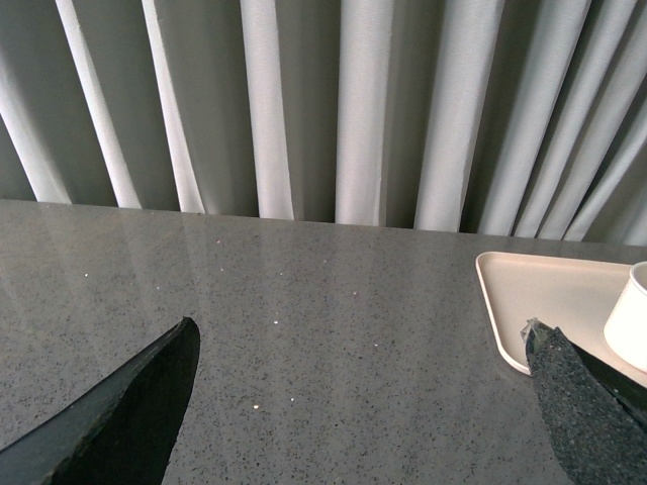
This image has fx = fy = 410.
[request] The spot at pixel (134, 182) — depth? [cm]
[reply] 67.4cm
[request] What depth would a depth sensor at the camera report for the spot at pixel (392, 467)? [cm]
[reply] 31.8cm
[request] Tell me how far into the scene the spot at pixel (603, 459) sits, measured from the camera. [cm]
[reply] 7.5cm
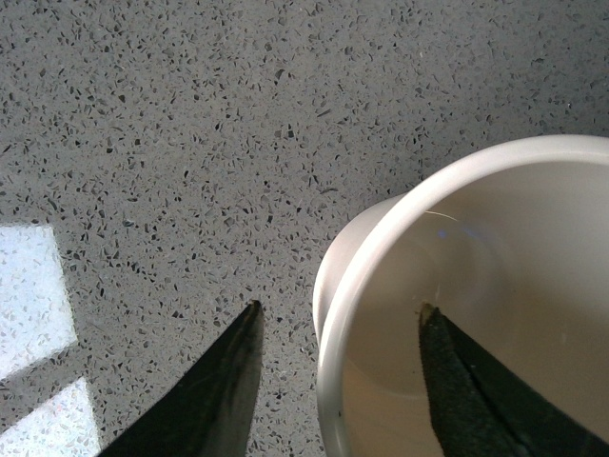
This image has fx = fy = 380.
[request] The spot at pixel (132, 26) — depth? [cm]
[reply] 15.0cm
[request] What depth would a depth sensor at the camera report for the spot at pixel (596, 79)? [cm]
[reply] 15.9cm
[request] Tell me how far into the scene the spot at pixel (400, 226) sits, measured from the camera. [cm]
[reply] 6.9cm
